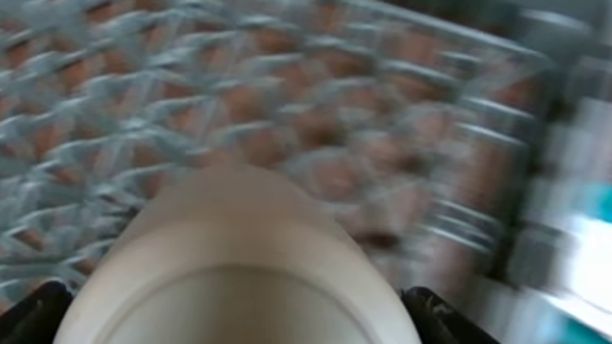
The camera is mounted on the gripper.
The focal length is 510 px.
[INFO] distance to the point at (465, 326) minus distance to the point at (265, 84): -0.28 m
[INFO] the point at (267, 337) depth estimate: 0.07 m
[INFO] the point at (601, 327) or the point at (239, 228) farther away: the point at (601, 327)
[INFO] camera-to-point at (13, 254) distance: 0.35 m
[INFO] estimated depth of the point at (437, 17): 0.35 m
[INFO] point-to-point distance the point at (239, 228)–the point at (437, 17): 0.32 m
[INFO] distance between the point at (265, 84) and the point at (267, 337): 0.30 m
